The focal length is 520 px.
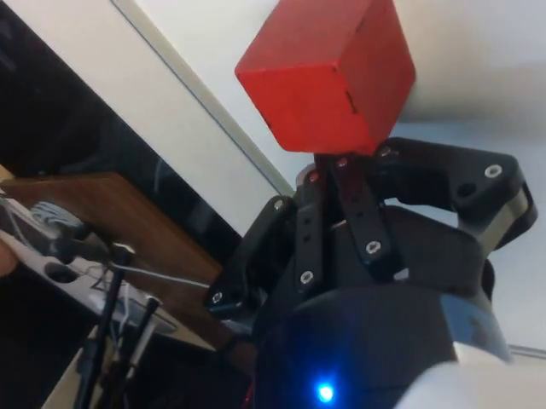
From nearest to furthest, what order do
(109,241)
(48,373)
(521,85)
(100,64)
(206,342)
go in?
(521,85)
(100,64)
(109,241)
(206,342)
(48,373)

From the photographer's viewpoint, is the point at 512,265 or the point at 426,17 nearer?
the point at 426,17

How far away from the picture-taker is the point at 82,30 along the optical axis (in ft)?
1.166

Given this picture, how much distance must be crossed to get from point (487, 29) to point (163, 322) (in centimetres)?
109.8

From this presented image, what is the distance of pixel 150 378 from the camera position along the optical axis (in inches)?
51.36

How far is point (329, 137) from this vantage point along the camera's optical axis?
0.674ft

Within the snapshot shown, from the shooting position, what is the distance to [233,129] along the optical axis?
356mm

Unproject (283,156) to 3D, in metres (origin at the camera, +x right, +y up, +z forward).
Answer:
(0.006, 0.040, 0.360)

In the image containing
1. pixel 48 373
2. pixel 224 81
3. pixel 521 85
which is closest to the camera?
pixel 521 85

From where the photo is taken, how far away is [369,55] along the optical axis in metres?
0.192

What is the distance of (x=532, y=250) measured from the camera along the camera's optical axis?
32.3 cm

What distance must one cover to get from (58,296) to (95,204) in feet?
3.180

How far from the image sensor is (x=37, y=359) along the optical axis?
1.549m

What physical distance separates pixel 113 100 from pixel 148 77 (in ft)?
0.222

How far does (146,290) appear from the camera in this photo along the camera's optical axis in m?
1.055

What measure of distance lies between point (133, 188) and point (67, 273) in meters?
0.745

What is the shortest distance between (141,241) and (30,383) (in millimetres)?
991

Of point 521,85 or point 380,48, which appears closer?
point 380,48

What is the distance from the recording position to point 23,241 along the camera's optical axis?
1.179 m

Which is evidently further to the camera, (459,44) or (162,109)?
(162,109)

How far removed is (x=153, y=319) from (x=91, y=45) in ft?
3.092

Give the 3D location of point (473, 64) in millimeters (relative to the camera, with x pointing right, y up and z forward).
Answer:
(86, 65, 227)

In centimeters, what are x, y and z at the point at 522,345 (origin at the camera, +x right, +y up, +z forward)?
(21.0, -11.2, 44.3)
